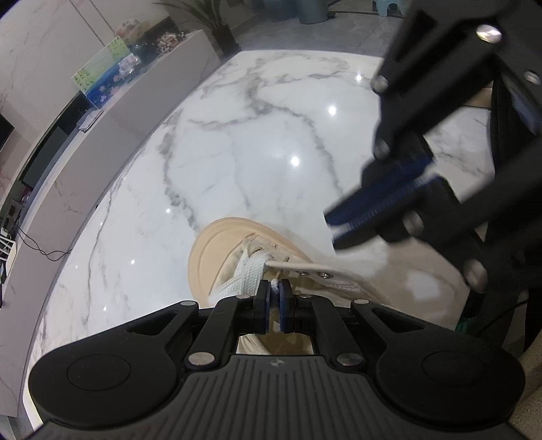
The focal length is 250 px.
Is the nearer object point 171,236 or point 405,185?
point 405,185

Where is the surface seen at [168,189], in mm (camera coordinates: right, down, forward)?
(-164, -54, 359)

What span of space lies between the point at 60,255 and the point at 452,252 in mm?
1653

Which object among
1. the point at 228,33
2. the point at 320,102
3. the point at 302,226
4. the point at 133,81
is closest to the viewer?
the point at 302,226

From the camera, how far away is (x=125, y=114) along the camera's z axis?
110.4cm

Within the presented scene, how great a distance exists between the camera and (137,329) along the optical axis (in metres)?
0.072

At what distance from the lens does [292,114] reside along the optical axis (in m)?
0.347

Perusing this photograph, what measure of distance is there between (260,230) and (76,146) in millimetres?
1358

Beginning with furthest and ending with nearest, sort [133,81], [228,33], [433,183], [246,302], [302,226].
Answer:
[228,33], [133,81], [302,226], [246,302], [433,183]

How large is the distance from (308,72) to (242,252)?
1.199 feet

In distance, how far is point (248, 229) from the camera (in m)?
0.212

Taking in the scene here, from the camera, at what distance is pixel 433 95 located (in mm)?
62

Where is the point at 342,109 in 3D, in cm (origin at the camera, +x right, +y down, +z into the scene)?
(9.5, -16.4, 32.2)

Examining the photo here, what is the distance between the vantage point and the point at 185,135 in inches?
16.25

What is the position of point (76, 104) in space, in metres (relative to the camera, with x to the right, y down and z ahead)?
(-1.196, -0.726, 1.033)

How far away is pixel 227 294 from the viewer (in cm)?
16.6

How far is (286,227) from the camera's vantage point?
26.7 cm

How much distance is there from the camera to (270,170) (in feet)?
1.018

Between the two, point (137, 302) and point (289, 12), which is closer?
point (137, 302)

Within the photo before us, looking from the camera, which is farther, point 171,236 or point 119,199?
point 119,199

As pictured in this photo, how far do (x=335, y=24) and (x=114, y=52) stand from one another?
144.9 centimetres

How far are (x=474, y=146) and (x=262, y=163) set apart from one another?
28.0 cm

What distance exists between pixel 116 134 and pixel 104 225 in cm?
104.1
